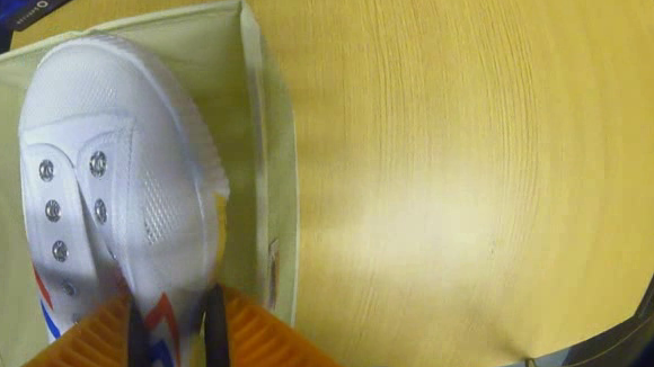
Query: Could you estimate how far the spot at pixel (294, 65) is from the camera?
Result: 32.7cm.
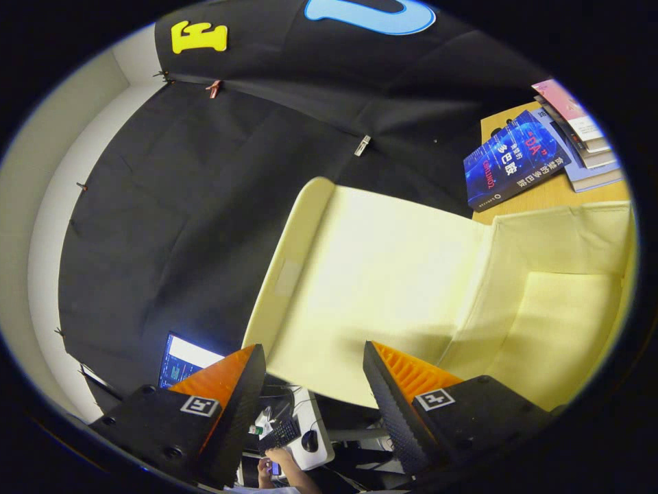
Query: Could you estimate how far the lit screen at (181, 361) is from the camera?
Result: 47.2cm.
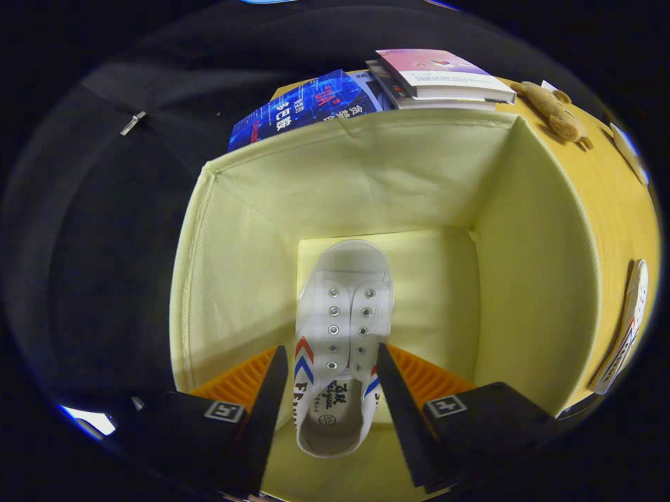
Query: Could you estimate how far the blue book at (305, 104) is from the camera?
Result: 29.4cm.
